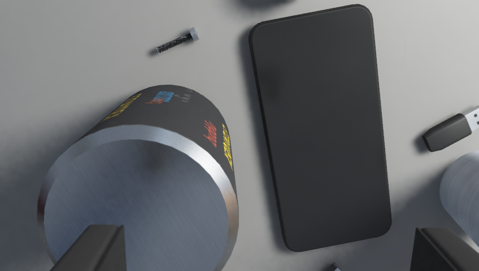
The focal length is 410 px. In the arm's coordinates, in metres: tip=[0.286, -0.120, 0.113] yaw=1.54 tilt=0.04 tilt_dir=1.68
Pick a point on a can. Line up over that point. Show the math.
Can: at (149, 183)
Where the gripper would land: (238, 123)
Error right in the image ≈ -0.037 m
Error up in the image ≈ 0.004 m
Image right, in the arm's axes = (cos(yaw), sin(yaw)) = (cos(1.54), sin(1.54)) = (0.031, 1.000)
Image up, in the arm's axes = (-sin(yaw), cos(yaw)) = (-1.000, 0.031)
Move = error right × image right + error up × image up = -0.037 × (0.031, 1.000) + 0.004 × (-1.000, 0.031) = (-0.005, -0.037) m
New position = tip + move = (0.286, -0.120) + (-0.005, -0.037) = (0.281, -0.157) m
Length of the move = √((-0.005)² + (-0.037)²) = 0.037 m
Lined up to begin with (within 0.02 m)? 0.037 ≥ 0.02, so no
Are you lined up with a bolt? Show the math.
Bolt: at (179, 40)
Where the gripper would land: (238, 123)
Error right in the image ≈ -0.035 m
Error up in the image ≈ 0.049 m
Image right, in the arm's axes = (cos(yaw), sin(yaw)) = (cos(1.54), sin(1.54)) = (0.031, 1.000)
Image up, in the arm's axes = (-sin(yaw), cos(yaw)) = (-1.000, 0.031)
Move = error right × image right + error up × image up = -0.035 × (0.031, 1.000) + 0.049 × (-1.000, 0.031) = (-0.050, -0.033) m
New position = tip + move = (0.286, -0.120) + (-0.050, -0.033) = (0.236, -0.153) m
Length of the move = √((-0.050)² + (-0.033)²) = 0.060 m
Lined up (within 0.02 m)? 0.060 ≥ 0.02, so no
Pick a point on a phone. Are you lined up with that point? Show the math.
Phone: at (323, 125)
Where the gripper would land: (238, 123)
Error right in the image ≈ 0.051 m
Error up in the image ≈ 0.002 m
Image right, in the arm's axes = (cos(yaw), sin(yaw)) = (cos(1.54), sin(1.54)) = (0.031, 1.000)
Image up, in the arm's axes = (-sin(yaw), cos(yaw)) = (-1.000, 0.031)
Move = error right × image right + error up × image up = 0.051 × (0.031, 1.000) + 0.002 × (-1.000, 0.031) = (0.000, 0.051) m
New position = tip + move = (0.286, -0.120) + (0.000, 0.051) = (0.286, -0.069) m
Length of the move = √(0.000² + 0.051²) = 0.051 m
Lined up (within 0.02 m)? 0.051 ≥ 0.02, so no
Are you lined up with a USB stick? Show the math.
USB stick: at (452, 130)
Where the gripper would land: (238, 123)
Error right in the image ≈ 0.132 m
Error up in the image ≈ -0.001 m
Image right, in the arm's axes = (cos(yaw), sin(yaw)) = (cos(1.54), sin(1.54)) = (0.031, 1.000)
Image up, in the arm's axes = (-sin(yaw), cos(yaw)) = (-1.000, 0.031)
Move = error right × image right + error up × image up = 0.132 × (0.031, 1.000) + (-0.001) × (-1.000, 0.031) = (0.005, 0.132) m
New position = tip + move = (0.286, -0.120) + (0.005, 0.132) = (0.291, 0.012) m
Length of the move = √(0.005² + 0.132²) = 0.132 m
Lined up (within 0.02 m)? 0.132 ≥ 0.02, so no
